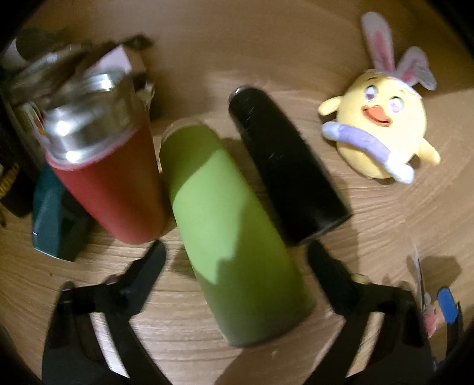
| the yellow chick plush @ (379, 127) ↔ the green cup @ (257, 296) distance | 0.246 m |
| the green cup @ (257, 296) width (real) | 0.055 m |
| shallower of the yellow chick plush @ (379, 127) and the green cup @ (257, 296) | the green cup |
